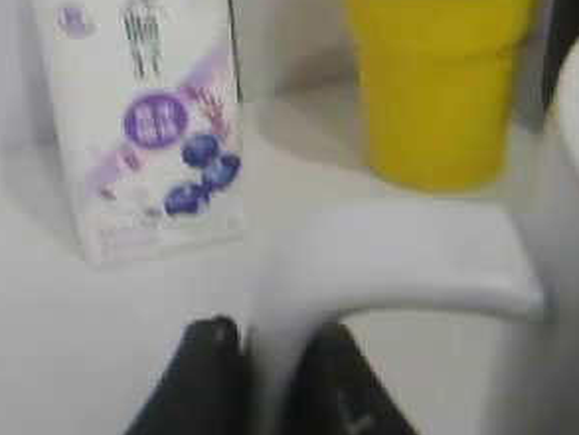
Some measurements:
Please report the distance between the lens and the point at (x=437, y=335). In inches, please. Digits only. 10.8
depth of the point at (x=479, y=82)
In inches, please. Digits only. 12.3
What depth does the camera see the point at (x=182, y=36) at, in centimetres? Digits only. 27.4
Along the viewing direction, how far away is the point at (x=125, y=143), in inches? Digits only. 11.2
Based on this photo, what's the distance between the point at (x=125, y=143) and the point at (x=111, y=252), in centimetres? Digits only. 3.8
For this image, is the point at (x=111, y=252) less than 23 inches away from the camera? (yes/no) yes
